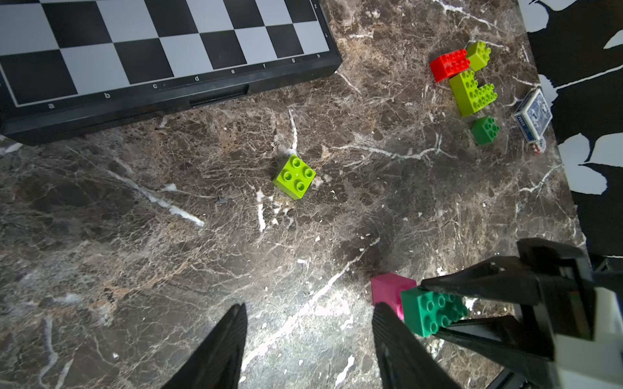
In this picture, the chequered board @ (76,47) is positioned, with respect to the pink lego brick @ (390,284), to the left.
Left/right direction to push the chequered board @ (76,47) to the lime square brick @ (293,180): right.
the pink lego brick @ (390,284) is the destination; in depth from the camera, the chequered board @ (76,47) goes farther
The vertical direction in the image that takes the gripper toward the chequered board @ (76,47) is up.
